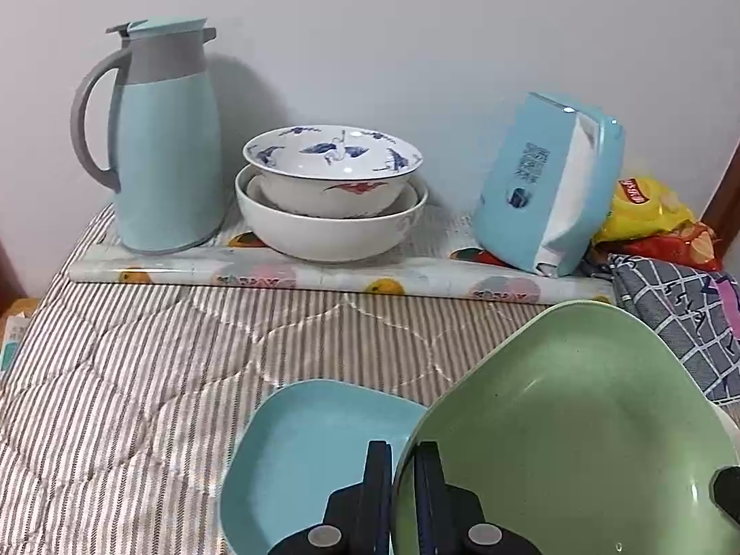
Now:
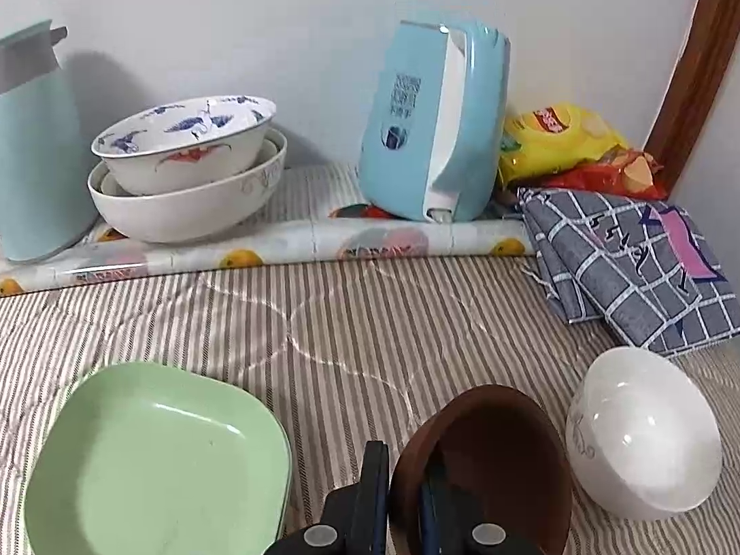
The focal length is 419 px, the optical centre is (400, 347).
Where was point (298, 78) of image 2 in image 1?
[426, 124]
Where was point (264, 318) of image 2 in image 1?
[409, 343]
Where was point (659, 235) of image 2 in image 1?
[715, 302]
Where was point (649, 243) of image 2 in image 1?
[707, 308]
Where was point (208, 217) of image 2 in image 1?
[363, 246]
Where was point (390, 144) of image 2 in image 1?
[515, 203]
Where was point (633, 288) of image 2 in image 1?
[697, 348]
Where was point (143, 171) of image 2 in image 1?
[308, 193]
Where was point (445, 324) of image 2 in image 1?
hidden
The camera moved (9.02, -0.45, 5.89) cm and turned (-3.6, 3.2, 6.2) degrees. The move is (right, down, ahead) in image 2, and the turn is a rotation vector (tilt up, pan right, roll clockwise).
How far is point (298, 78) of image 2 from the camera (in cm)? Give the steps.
In image 1: (426, 124)
Lens distortion: too large to triangulate
Depth by eye ≈ 39.2 cm
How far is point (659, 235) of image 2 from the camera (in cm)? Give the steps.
In image 1: (715, 302)
Lens distortion: too large to triangulate
Depth by eye ≈ 38.5 cm
